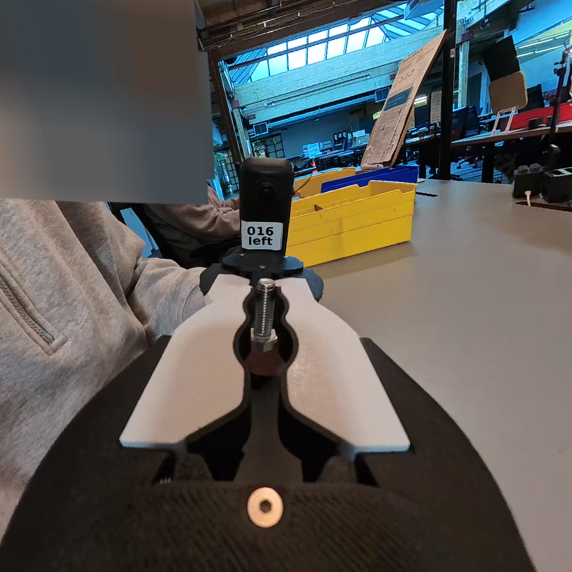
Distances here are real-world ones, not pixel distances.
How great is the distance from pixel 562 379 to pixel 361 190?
585mm

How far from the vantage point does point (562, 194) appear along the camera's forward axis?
0.61 metres

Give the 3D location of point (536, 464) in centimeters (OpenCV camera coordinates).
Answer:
(14.8, 10.8, 17.9)

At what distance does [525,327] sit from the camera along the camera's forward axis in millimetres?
296

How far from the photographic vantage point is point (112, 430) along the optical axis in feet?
0.20

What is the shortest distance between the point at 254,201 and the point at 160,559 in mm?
241

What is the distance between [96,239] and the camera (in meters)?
0.31

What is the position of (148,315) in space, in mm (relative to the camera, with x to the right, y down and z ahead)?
(-183, 40, 371)

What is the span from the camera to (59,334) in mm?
214

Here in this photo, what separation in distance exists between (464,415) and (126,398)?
0.24 metres

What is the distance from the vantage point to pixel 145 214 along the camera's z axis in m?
1.06

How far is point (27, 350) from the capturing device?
18.4cm

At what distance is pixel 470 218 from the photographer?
653 millimetres

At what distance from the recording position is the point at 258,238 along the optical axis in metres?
0.28

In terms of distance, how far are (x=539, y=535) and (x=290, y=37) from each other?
6701 mm

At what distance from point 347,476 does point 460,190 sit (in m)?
1.08

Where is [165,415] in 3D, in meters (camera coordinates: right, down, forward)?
(-0.029, 0.031, 0.066)
